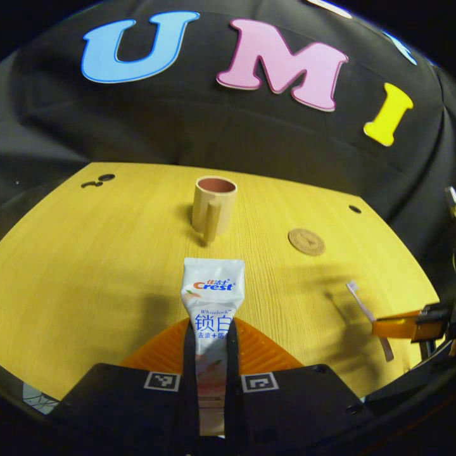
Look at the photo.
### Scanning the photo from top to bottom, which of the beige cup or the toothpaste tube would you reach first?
the beige cup

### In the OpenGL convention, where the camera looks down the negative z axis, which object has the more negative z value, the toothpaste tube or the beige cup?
the beige cup

